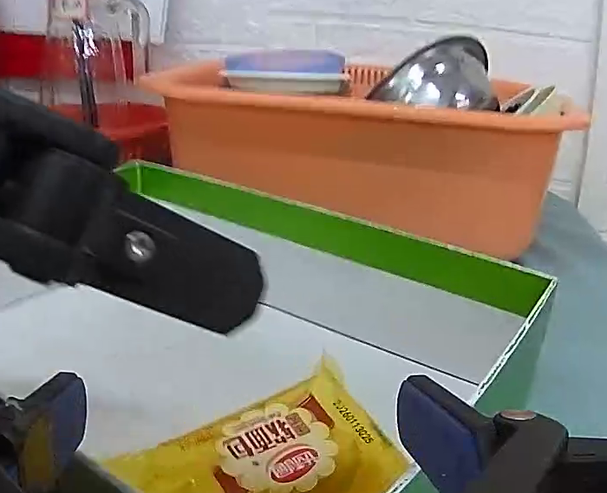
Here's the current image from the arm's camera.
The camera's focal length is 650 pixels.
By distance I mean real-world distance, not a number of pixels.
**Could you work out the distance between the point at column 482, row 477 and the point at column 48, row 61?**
66.7 cm

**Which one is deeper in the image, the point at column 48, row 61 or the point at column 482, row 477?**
the point at column 48, row 61

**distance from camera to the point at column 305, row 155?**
41.8 cm

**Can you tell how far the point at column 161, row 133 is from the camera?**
58.0 cm

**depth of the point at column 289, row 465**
19.4 cm

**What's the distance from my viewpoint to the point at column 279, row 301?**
37.4 cm

